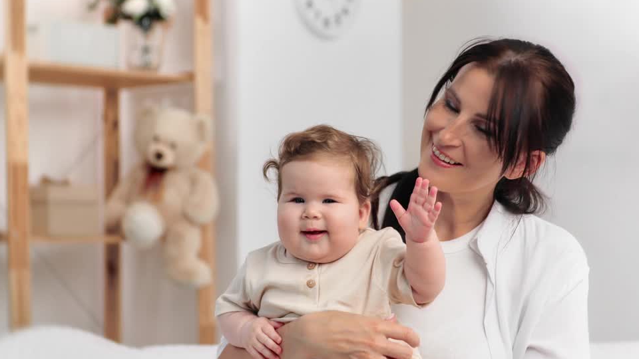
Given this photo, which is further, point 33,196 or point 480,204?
point 33,196

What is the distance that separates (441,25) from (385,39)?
0.69 m

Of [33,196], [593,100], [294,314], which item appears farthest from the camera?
[593,100]

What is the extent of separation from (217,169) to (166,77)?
0.38 metres

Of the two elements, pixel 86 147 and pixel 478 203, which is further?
pixel 86 147

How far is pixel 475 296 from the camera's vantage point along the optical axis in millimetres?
1187

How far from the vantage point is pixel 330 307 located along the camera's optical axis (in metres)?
1.08

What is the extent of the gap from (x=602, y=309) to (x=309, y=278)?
2.89 m

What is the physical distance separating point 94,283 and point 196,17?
3.63 ft

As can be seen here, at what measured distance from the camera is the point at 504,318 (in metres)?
1.16

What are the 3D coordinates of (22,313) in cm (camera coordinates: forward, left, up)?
(260, 91, -41)

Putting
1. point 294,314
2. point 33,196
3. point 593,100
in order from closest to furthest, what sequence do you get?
point 294,314 < point 33,196 < point 593,100

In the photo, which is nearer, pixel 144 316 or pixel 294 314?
pixel 294 314

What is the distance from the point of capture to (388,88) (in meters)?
3.53

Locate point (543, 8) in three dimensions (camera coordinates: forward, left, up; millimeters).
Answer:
(3762, -1027, 783)

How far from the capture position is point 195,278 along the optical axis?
2.82m

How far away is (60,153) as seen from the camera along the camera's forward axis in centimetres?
314

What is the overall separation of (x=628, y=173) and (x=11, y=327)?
2.53 meters

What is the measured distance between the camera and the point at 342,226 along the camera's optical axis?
106 cm

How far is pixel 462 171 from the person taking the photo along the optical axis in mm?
1136

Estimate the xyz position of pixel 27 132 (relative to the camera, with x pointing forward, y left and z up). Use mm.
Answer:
(2841, 978, 158)

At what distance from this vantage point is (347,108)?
11.0 ft

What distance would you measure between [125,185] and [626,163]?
83.4 inches
